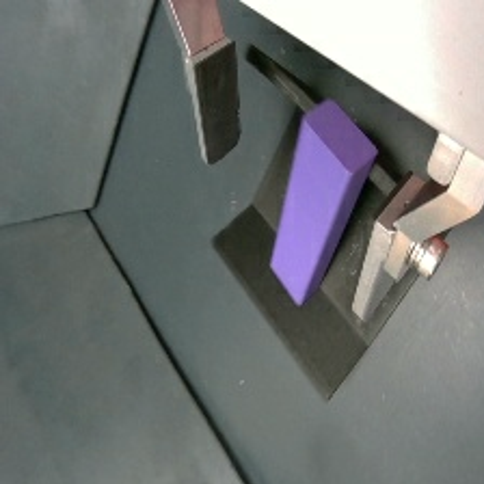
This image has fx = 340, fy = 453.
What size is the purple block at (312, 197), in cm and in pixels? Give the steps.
True size ≈ 9.9 cm
Edges: (278, 279), (347, 118)
Size in pixels = √((347 - 278)² + (279 - 118)²) = 175 px
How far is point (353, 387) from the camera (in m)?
0.242
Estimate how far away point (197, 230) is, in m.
0.308
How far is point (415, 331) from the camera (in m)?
0.216
